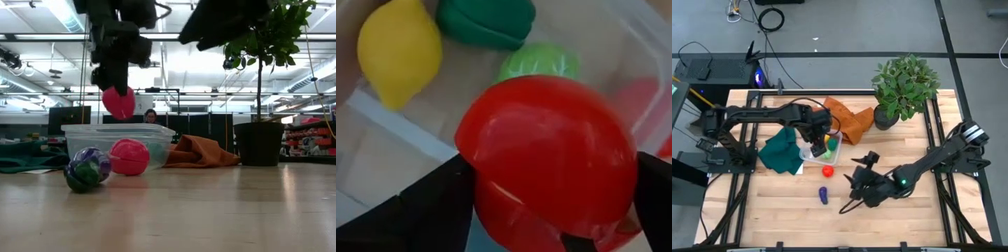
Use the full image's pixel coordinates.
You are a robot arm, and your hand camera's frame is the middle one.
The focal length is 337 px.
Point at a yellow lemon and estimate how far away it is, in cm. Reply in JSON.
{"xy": [398, 50], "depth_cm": 16.7}
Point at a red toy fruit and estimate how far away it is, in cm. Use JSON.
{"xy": [547, 166], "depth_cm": 8.1}
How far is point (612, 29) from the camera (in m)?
0.23
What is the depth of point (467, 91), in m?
0.22
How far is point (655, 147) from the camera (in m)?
0.17
